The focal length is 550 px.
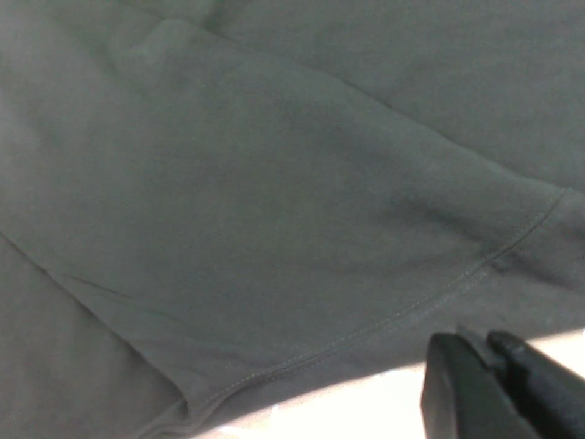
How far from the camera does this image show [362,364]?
10.80 inches

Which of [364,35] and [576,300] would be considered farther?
[364,35]

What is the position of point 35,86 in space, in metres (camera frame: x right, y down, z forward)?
(-0.166, -0.086, 0.353)

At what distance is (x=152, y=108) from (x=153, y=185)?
51 millimetres

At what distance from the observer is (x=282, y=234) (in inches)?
11.82

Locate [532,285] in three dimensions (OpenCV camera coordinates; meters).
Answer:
(0.117, 0.032, 0.276)

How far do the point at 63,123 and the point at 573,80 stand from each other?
0.973 ft

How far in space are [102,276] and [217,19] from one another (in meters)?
0.174

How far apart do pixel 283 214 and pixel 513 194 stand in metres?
0.120

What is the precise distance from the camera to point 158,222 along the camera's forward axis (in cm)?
31.2

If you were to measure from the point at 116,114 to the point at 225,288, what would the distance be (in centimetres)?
13.3

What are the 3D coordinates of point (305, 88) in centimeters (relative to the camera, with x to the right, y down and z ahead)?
(0.8, -7.7, 32.7)

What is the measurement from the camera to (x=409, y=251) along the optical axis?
28.9 cm

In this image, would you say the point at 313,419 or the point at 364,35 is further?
the point at 364,35

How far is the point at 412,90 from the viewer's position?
0.318m

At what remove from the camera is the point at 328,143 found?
31.4 centimetres

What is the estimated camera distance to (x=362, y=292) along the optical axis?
28.5 cm

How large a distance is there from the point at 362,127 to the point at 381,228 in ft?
0.200

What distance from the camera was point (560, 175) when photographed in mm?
291

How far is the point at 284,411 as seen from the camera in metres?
0.274
